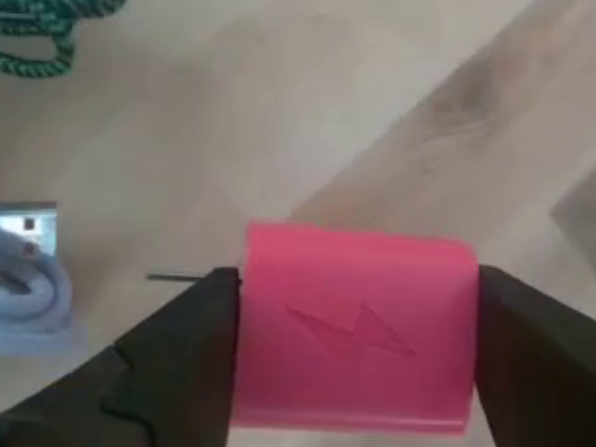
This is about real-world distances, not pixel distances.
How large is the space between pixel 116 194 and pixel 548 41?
0.373 feet

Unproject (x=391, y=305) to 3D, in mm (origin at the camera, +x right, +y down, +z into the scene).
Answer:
(15, 13, 101)

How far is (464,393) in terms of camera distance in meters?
0.10

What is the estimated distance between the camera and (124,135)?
0.476 feet

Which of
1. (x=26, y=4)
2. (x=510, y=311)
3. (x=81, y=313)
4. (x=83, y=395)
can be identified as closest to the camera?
(x=83, y=395)

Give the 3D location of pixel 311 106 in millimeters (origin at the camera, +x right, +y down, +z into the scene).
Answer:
(3, -28, 151)

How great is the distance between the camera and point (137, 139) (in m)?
0.15

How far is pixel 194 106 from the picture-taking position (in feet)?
0.48

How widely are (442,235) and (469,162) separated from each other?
0.064 ft

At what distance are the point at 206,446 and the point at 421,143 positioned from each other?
9.8 centimetres

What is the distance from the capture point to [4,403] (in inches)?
5.75

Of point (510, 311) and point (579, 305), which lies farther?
point (579, 305)

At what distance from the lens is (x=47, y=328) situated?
13.0 centimetres

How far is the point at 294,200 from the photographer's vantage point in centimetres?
15.3

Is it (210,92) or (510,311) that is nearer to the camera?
(510,311)

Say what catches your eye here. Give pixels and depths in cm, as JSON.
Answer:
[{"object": "small red-pink block", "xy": [354, 328], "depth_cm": 10.1}]

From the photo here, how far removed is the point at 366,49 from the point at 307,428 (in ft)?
0.30

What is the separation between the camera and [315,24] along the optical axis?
0.15 m
